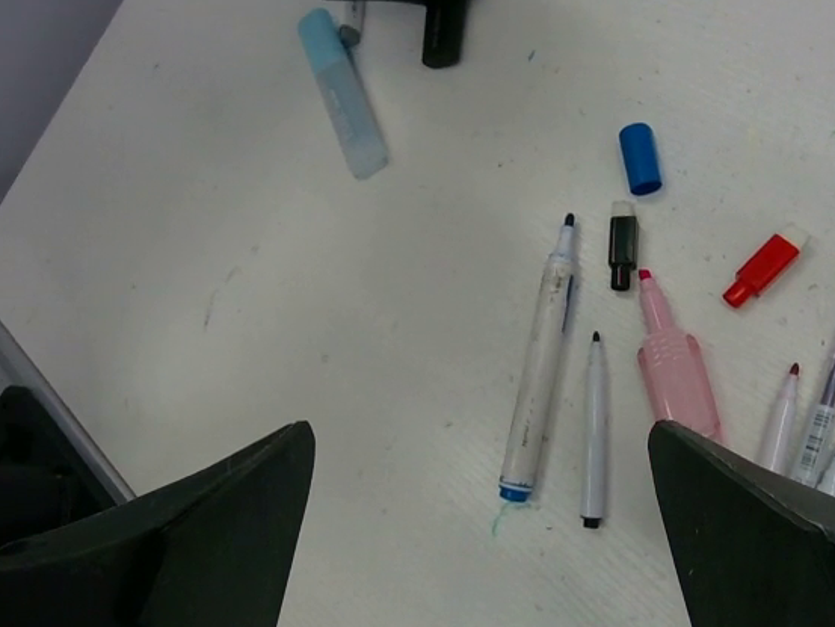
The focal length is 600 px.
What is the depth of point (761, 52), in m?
0.275
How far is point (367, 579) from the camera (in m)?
0.300
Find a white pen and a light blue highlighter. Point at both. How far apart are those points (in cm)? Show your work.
White pen: pixel (542, 357), depth ≈ 27.8 cm
Light blue highlighter: pixel (355, 126), depth ≈ 34.1 cm
Difference in the image plane ≈ 16.6 cm
Depth difference = 34.1 - 27.8 = 6.3 cm
Total distance = √(difference in the image plane² + depth difference²) = √(16.6² + 6.3²) = 17.8 cm
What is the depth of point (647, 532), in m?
0.256
